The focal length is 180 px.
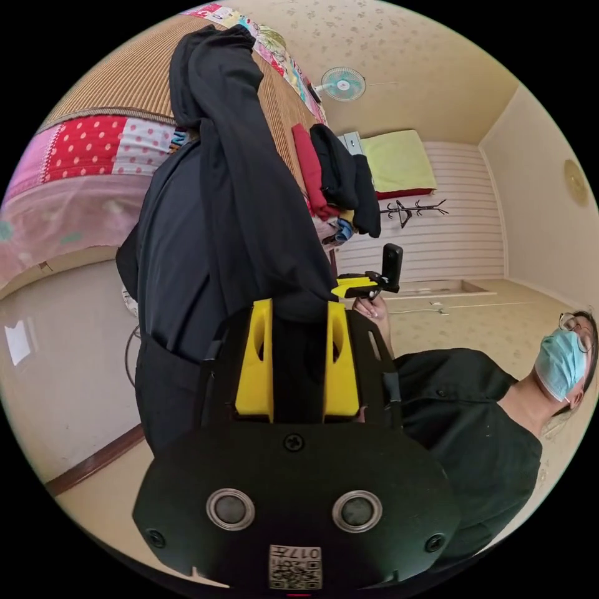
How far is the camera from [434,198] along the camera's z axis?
6.837 ft

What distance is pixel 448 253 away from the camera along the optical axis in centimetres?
229.2

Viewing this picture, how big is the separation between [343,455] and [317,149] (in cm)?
101.8

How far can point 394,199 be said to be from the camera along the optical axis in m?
2.369

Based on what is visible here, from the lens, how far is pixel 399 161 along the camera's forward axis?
1887mm

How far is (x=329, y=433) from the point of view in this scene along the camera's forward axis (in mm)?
48

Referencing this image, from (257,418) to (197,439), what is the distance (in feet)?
0.080

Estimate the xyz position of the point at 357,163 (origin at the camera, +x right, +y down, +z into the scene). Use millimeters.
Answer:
(321, -857, 817)

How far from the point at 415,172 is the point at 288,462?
3.218 m

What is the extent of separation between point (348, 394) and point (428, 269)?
3323 millimetres

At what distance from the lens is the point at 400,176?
6.490 ft

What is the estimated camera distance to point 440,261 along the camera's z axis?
239.4 cm

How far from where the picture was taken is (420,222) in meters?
2.333

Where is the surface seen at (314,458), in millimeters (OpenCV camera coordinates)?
(3, 46, 41)

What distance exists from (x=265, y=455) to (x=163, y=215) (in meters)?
0.297

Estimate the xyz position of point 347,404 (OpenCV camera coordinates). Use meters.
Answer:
(0.018, 0.039, 0.063)

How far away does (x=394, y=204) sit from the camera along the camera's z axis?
2.388 meters

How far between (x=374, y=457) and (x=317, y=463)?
0.018 meters
